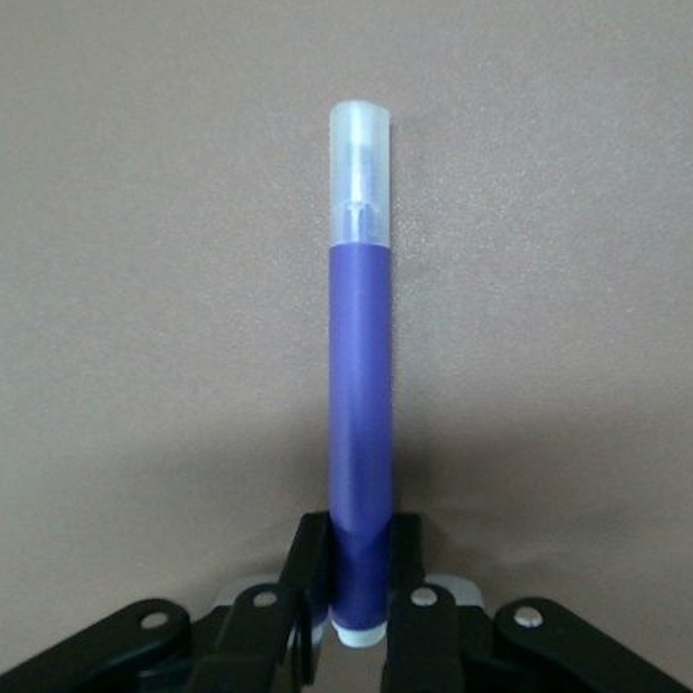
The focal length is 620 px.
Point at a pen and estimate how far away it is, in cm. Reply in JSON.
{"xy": [357, 125], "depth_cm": 14.3}
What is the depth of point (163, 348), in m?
0.155
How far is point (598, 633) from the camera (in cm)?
10.6
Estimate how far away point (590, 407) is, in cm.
14.9
